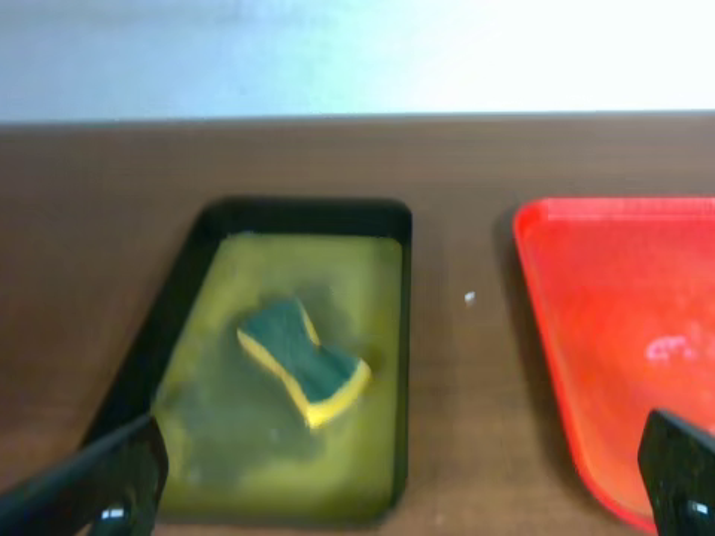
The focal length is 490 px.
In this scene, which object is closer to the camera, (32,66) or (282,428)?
(282,428)

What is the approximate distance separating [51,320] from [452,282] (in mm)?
327

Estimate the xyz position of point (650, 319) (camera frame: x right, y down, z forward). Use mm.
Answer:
(236, 41, 366)

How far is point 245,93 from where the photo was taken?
2.020ft

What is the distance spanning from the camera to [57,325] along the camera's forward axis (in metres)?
0.407

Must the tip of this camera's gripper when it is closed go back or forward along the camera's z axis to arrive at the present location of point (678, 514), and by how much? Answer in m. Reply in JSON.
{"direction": "back", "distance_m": 0.017}

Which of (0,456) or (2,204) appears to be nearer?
(0,456)

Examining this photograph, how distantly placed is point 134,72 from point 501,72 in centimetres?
44.2

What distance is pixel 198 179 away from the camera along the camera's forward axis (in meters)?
0.545

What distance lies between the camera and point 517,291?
1.318ft

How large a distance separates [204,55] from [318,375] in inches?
17.45

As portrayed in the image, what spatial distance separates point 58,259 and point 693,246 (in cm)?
58.5

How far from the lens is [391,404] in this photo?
0.331 meters

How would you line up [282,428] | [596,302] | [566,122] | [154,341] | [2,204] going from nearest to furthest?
[282,428] < [154,341] < [596,302] < [2,204] < [566,122]

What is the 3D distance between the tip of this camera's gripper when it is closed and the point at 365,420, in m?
0.240

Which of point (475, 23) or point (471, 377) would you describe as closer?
point (471, 377)

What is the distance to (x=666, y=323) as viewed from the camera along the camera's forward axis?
0.363 metres

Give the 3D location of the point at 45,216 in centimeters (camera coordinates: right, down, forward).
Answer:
(-30.8, -5.1, 51.0)

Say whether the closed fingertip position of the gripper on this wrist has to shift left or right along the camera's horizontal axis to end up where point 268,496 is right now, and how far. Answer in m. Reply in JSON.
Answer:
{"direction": "left", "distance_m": 0.061}

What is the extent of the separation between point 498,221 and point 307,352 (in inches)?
9.49

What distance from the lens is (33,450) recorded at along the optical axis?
33.1cm

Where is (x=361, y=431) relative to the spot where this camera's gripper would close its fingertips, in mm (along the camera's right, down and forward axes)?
(-6, 74, 225)

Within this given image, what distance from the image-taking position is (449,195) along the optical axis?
0.500 meters

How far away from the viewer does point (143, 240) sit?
1.560 ft

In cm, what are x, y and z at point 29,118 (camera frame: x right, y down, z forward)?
(-41.3, -18.9, 65.1)

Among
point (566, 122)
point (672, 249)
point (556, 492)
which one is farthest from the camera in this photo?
point (566, 122)

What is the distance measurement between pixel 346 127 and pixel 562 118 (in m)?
0.279
